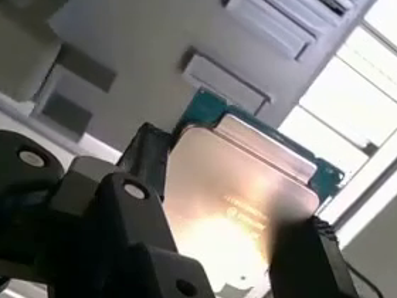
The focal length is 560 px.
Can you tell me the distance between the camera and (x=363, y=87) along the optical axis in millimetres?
373

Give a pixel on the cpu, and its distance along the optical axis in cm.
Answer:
[240,207], 14.6 cm

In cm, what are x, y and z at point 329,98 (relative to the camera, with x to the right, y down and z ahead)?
(8.7, -3.3, 37.7)

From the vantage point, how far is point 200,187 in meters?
0.143

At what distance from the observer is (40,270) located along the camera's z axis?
0.102 metres

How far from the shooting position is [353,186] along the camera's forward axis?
402mm

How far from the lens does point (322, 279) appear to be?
0.130 metres

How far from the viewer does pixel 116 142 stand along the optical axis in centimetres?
38.6

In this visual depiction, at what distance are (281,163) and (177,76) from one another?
230 millimetres

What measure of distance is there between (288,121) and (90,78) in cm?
13.5

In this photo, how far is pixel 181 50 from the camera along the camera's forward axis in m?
0.357

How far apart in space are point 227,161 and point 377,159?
280mm

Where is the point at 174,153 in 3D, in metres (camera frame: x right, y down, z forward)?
(-0.006, 0.001, 0.139)

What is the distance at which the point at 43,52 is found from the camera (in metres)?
0.219

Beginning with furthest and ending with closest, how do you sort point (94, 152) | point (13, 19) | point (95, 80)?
point (94, 152)
point (95, 80)
point (13, 19)

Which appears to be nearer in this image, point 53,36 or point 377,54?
point 53,36

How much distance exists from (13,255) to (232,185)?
0.060 metres

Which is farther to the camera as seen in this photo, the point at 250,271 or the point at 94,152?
the point at 94,152
